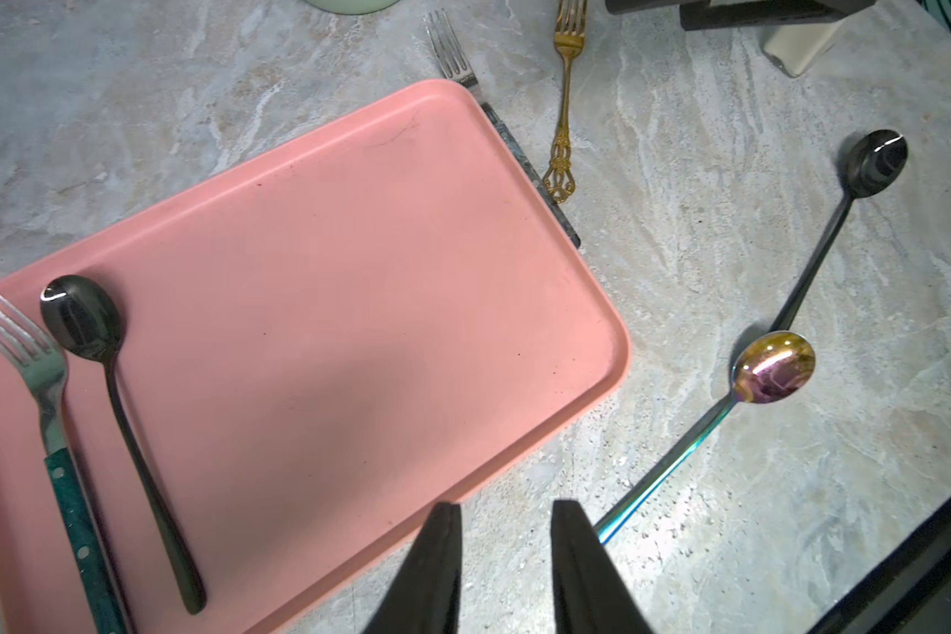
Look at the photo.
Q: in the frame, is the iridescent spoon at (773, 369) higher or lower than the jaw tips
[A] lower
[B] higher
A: B
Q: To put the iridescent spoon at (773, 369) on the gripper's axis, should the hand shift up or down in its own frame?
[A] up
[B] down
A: B
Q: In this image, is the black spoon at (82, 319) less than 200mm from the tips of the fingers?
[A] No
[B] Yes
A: A
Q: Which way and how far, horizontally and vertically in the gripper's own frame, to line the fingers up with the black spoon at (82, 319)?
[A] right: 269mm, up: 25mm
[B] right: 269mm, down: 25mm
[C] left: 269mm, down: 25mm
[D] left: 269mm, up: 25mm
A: C
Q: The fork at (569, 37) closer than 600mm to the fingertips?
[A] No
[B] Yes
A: B
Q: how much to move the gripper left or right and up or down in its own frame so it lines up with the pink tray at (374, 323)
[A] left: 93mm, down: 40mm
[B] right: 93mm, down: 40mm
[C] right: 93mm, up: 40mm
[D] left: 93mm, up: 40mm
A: A
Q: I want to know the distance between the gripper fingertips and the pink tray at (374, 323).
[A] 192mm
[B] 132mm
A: A
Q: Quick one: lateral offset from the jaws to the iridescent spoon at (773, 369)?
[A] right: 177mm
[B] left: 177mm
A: A
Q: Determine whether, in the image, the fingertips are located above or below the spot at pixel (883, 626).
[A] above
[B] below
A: A
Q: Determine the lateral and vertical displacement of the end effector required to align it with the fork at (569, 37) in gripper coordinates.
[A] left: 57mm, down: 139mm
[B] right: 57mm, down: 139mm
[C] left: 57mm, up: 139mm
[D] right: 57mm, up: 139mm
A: D
